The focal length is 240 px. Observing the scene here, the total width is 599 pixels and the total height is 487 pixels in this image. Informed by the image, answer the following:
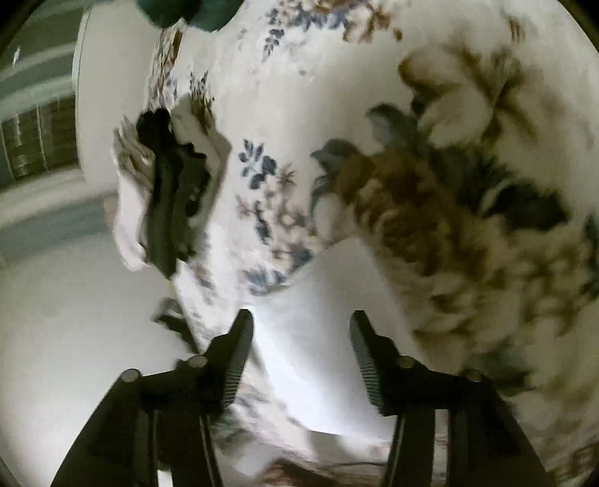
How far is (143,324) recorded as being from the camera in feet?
4.862

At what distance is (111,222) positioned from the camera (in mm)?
1521

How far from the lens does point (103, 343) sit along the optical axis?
1.231 meters

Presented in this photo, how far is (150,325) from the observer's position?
4.965 ft

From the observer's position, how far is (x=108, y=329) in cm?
130.3

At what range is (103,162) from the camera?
1.199m

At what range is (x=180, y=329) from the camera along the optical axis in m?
1.312

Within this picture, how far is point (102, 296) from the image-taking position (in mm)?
1375

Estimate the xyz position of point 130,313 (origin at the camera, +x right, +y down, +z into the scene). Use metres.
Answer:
(-1.282, 0.514, 1.461)

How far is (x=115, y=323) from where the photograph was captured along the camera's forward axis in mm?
1357

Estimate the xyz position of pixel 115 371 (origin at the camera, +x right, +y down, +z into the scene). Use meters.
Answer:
(-1.355, 0.906, 1.197)
